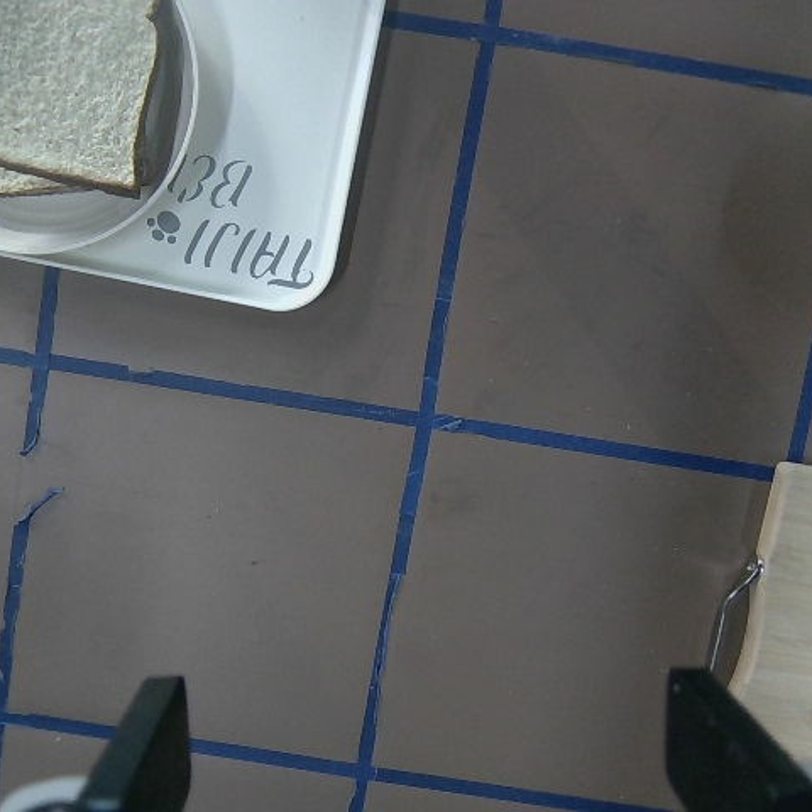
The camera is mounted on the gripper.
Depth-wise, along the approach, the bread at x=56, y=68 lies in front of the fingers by 11.7 inches.
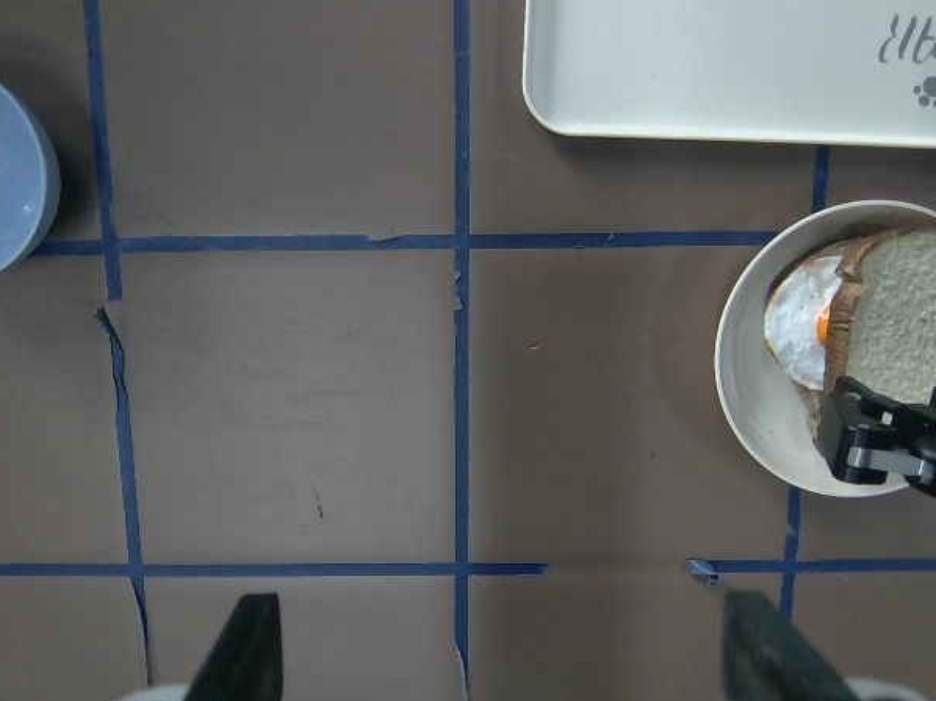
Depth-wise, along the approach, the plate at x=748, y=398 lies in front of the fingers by 13.5 inches.
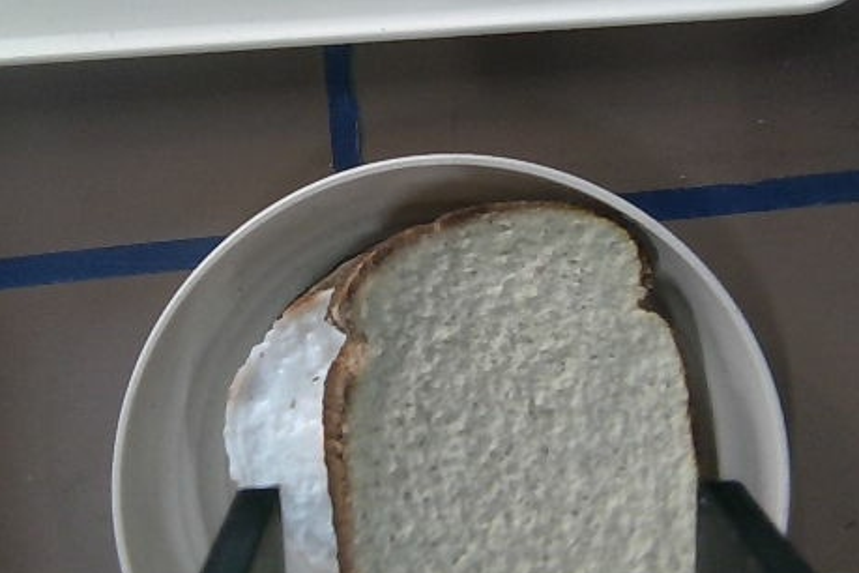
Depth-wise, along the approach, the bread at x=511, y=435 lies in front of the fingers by 3.0 inches.
